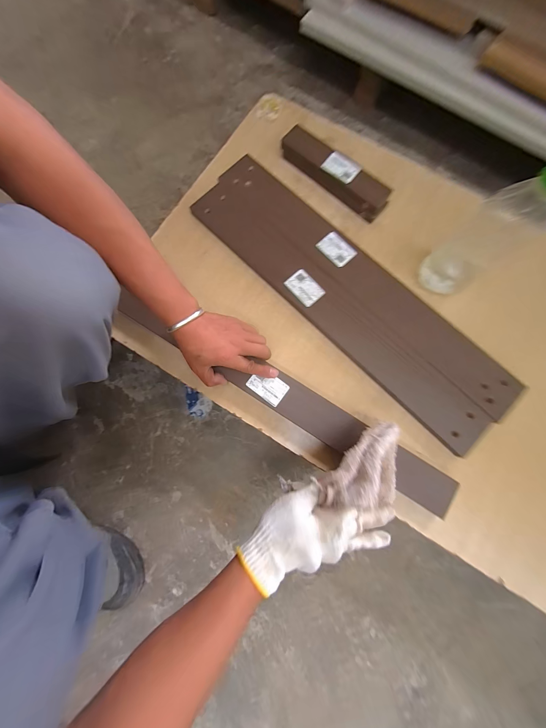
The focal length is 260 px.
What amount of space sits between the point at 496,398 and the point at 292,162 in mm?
552

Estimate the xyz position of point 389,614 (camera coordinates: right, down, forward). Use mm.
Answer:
(210, 452, 473)

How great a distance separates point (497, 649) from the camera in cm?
46.0

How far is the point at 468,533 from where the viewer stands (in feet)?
1.288

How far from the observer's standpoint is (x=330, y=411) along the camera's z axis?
1.385ft

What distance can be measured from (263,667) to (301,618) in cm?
9.4

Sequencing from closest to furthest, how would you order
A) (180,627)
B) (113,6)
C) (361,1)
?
(180,627)
(361,1)
(113,6)

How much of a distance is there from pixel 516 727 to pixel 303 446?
58.4cm

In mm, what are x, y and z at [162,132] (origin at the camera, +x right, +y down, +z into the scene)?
(-279, -585, 663)

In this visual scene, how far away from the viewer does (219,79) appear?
0.680m

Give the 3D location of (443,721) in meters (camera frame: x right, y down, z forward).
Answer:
(0.286, 0.598, 0.439)

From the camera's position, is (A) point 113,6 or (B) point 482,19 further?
(A) point 113,6

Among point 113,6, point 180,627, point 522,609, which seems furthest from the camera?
point 113,6

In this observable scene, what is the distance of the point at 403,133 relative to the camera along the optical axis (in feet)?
2.177

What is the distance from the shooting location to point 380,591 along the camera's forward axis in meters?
0.475

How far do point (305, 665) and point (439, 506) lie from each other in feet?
1.217

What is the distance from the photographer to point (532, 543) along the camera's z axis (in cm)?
40.9

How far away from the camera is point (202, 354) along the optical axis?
1.251 ft

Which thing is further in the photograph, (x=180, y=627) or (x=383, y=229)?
(x=383, y=229)

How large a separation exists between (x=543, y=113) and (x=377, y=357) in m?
0.635

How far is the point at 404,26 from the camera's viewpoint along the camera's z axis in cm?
53.8

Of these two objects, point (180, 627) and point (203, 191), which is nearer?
point (180, 627)

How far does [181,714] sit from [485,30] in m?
1.118
